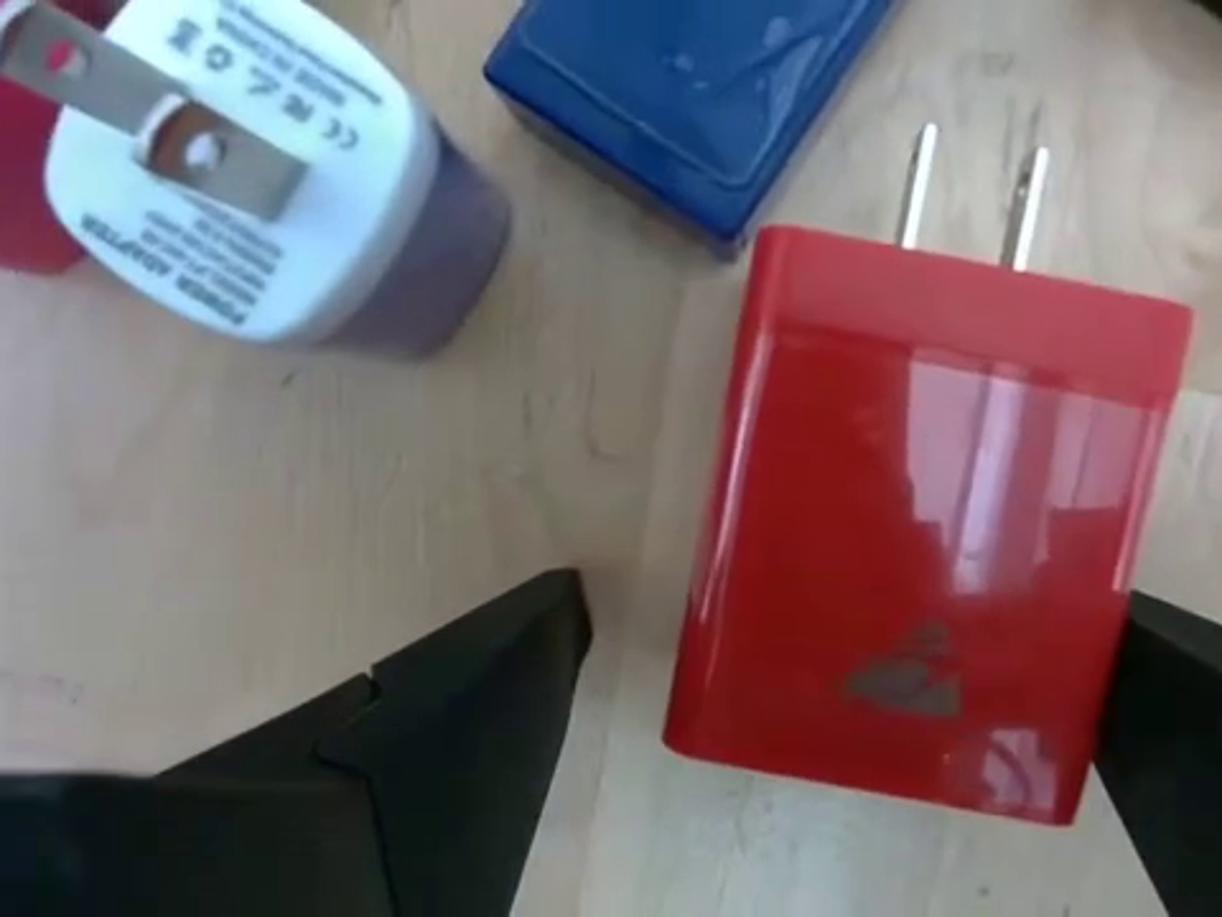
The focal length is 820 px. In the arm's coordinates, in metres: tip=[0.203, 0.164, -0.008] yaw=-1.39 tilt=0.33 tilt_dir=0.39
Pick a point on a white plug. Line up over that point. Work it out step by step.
White plug: at (258, 166)
Where the gripper would land: (810, 599)
Error right in the picture ~ -0.051 m
Error up in the picture ~ 0.046 m
Picture right, in the arm's axes = (cos(yaw), sin(yaw)) = (cos(-1.39), sin(-1.39)) = (0.180, -0.984)
Picture up, in the arm's axes = (-sin(yaw), cos(yaw)) = (0.984, 0.180)
Move = error right * picture right + error up * picture up = -0.051 * (0.180, -0.984) + 0.046 * (0.984, 0.180) = (0.036, 0.058) m
Goal = tip + move = (0.203, 0.164) + (0.036, 0.058) = (0.239, 0.222) m
Distance to move = sqrt(0.036**2 + 0.058**2) = 0.068 m
Lined up to begin with (within 0.02 m)? 0.068 >= 0.02, so no
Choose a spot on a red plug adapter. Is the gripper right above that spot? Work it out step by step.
Red plug adapter: at (935, 510)
Where the gripper would land: (810, 599)
Error right in the picture ~ 0.012 m
Error up in the picture ~ 0.014 m
Picture right, in the arm's axes = (cos(yaw), sin(yaw)) = (cos(-1.39), sin(-1.39)) = (0.180, -0.984)
Picture up, in the arm's axes = (-sin(yaw), cos(yaw)) = (0.984, 0.180)
Move = error right * picture right + error up * picture up = 0.012 * (0.180, -0.984) + 0.014 * (0.984, 0.180) = (0.016, -0.009) m
Goal = tip + move = (0.203, 0.164) + (0.016, -0.009) = (0.219, 0.155) m
Distance to move = sqrt(0.016**2 + (-0.009)**2) = 0.018 m
Lined up (within 0.02 m)? 0.018 < 0.02, so yes
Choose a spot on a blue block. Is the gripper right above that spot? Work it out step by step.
Blue block: at (688, 92)
Where the gripper would land: (810, 599)
Error right in the picture ~ -0.014 m
Error up in the picture ~ 0.061 m
Picture right, in the arm's axes = (cos(yaw), sin(yaw)) = (cos(-1.39), sin(-1.39)) = (0.180, -0.984)
Picture up, in the arm's axes = (-sin(yaw), cos(yaw)) = (0.984, 0.180)
Move = error right * picture right + error up * picture up = -0.014 * (0.180, -0.984) + 0.061 * (0.984, 0.180) = (0.058, 0.025) m
Goal = tip + move = (0.203, 0.164) + (0.058, 0.025) = (0.261, 0.189) m
Distance to move = sqrt(0.058**2 + 0.025**2) = 0.063 m
Lined up (within 0.02 m)? 0.063 >= 0.02, so no
